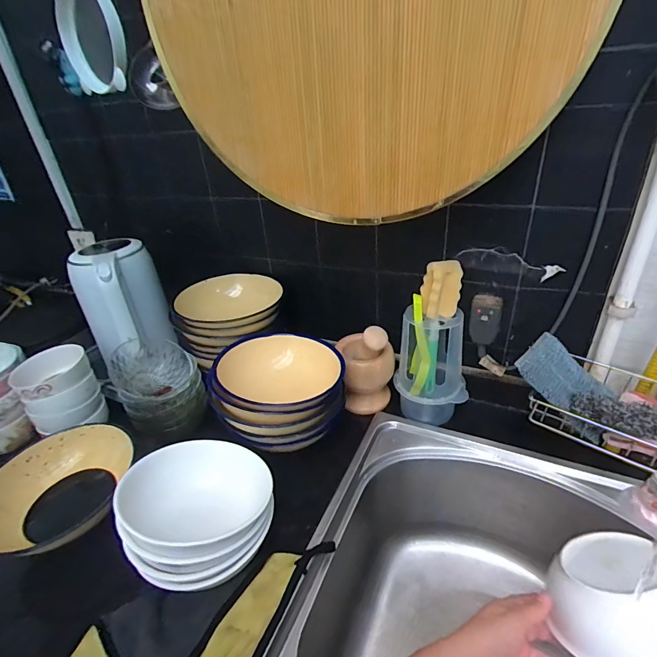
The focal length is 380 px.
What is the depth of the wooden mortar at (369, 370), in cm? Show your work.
Endpoints: (366, 328), (379, 411)
Real size ≈ 14.6 cm
Apparent size = √((379 − 366)² + (411 − 328)²) = 84 px
Distance = focal length × real size / apparent size = 380 × 14.6 / 84 = 66.0 cm
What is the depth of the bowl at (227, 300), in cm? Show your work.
Endpoints: (173, 306), (283, 289)
Real size ≈ 19.9 cm
Apparent size = √((283 − 173)² + (306 − 289)²) = 111 px
Distance = focal length × real size / apparent size = 380 × 19.9 / 111 = 68.1 cm
